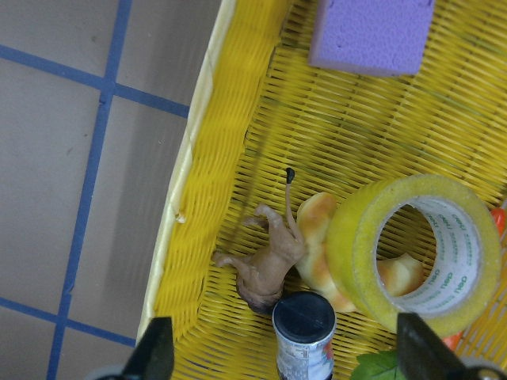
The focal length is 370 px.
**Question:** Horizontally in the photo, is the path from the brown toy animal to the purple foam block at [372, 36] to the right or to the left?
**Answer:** Right.

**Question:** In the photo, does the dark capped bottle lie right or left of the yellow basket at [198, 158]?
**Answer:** Right.

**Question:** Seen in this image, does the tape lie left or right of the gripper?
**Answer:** Right.

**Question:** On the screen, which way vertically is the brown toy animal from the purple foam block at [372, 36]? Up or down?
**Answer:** Down.

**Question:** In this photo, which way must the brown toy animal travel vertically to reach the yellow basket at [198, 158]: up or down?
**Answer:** Up.

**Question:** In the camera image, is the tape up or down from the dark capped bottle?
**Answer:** Up.

